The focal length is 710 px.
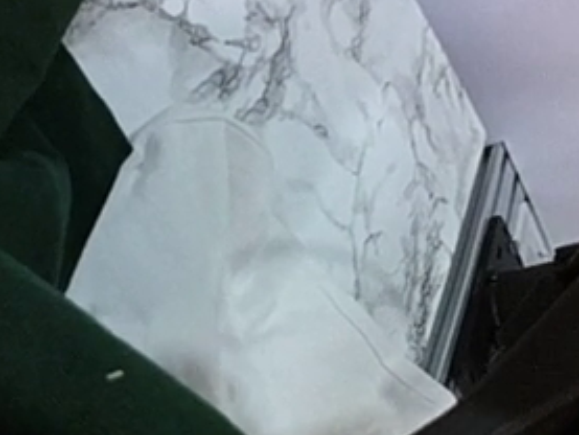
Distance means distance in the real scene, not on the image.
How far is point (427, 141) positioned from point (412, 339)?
0.537ft

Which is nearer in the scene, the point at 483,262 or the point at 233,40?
the point at 233,40

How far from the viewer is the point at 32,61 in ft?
0.776

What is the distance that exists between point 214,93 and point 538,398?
25.1 cm

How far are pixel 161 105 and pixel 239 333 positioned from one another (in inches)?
4.08

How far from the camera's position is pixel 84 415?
0.090m

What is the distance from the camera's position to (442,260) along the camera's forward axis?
49.2 centimetres

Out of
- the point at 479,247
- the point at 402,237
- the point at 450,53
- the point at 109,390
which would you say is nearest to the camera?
the point at 109,390

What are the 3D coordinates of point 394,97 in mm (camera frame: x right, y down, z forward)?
(74, -85, 498)

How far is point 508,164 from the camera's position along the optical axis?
28.19 inches

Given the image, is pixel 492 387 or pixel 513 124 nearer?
pixel 492 387

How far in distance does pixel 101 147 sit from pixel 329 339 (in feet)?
0.514

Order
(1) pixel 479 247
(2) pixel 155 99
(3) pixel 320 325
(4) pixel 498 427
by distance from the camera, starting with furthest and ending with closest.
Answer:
(1) pixel 479 247 → (3) pixel 320 325 → (2) pixel 155 99 → (4) pixel 498 427

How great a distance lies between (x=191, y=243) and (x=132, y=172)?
0.034m

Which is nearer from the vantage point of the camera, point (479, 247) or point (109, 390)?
point (109, 390)

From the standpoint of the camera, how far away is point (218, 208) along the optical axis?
0.886 feet

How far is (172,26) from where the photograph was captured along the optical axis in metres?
0.324

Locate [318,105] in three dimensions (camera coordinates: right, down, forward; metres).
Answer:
(0.017, -0.065, 0.410)

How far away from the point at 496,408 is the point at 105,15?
0.793 feet

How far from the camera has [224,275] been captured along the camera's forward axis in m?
0.290

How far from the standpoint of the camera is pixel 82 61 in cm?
27.4

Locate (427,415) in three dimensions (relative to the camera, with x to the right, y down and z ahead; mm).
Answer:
(82, 115, 403)

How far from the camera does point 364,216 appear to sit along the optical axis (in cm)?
41.9
